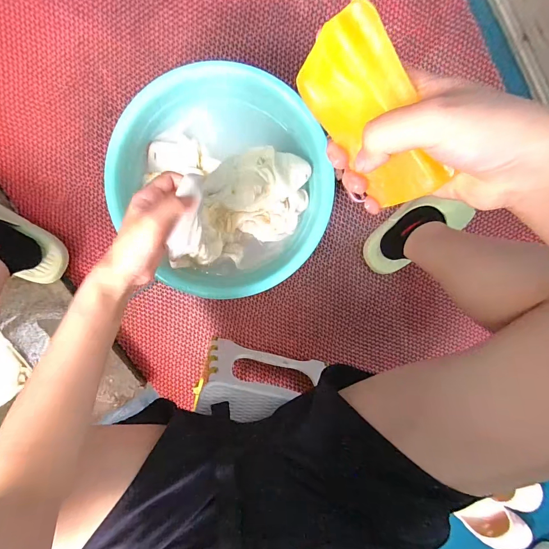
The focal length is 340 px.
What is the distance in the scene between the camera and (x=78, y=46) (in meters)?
0.584

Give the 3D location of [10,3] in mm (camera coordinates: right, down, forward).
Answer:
(-438, -445, 567)

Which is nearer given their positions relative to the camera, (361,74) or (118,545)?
(361,74)

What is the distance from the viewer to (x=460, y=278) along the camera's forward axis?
515mm

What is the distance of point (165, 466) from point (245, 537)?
107mm

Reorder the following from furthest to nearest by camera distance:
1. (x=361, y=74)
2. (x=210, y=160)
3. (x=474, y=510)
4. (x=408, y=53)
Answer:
(x=474, y=510) > (x=408, y=53) > (x=210, y=160) > (x=361, y=74)

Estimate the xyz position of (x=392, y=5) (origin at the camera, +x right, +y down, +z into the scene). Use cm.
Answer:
(19.6, -44.8, 60.9)

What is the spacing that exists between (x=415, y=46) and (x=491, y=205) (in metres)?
0.571

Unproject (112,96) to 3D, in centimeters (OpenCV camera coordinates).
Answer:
(-28.6, -30.9, 60.2)

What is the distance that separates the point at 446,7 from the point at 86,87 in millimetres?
625

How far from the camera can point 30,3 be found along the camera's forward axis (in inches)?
22.47

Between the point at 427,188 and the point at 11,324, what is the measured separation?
0.695 meters

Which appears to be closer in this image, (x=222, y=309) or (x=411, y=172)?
(x=411, y=172)

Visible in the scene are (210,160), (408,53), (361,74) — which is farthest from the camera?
(408,53)

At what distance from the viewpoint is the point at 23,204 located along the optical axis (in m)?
0.605

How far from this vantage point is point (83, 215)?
24.46 inches

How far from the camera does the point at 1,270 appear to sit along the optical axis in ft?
1.536

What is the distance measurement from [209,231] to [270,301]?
25.8 cm

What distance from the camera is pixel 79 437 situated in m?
0.289

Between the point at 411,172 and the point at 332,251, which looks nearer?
the point at 411,172

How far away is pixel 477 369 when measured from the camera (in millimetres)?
300

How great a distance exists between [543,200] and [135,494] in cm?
41.2

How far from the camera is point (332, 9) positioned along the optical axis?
0.605m
